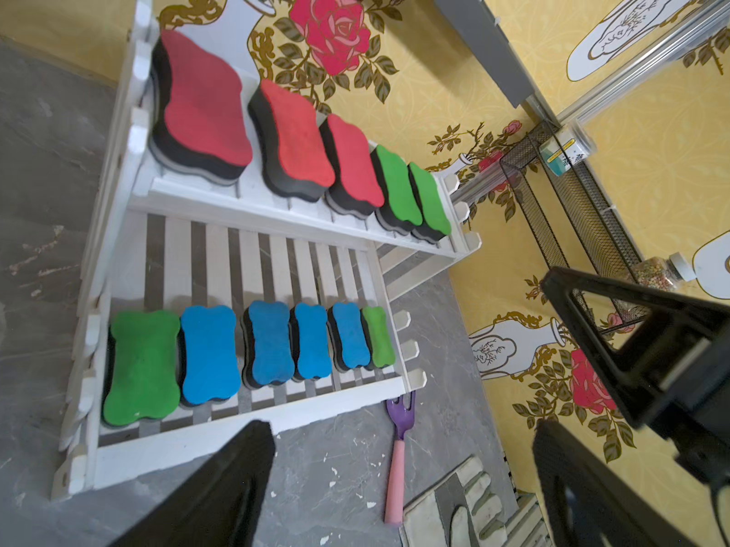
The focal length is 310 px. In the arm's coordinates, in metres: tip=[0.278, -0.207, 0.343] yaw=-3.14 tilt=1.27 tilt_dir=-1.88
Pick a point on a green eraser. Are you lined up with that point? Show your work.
Green eraser: at (143, 394)
Spot straight below the gripper: (146, 496)
Error right in the image ≈ -0.051 m
Error up in the image ≈ 0.042 m
Image right, in the arm's axes = (cos(yaw), sin(yaw)) = (cos(-3.14), sin(-3.14)) = (-1.000, -0.002)
Image up, in the arm's axes = (-sin(yaw), cos(yaw)) = (0.002, -1.000)
Move = error right × image right + error up × image up = -0.051 × (-1.000, -0.002) + 0.042 × (0.002, -1.000) = (0.051, -0.042) m
Goal = tip + move = (0.278, -0.207) + (0.051, -0.042) = (0.329, -0.249) m
Distance to move = √(0.051² + (-0.042)²) = 0.066 m
Lined up (within 0.02 m)? 0.066 ≥ 0.02, so no
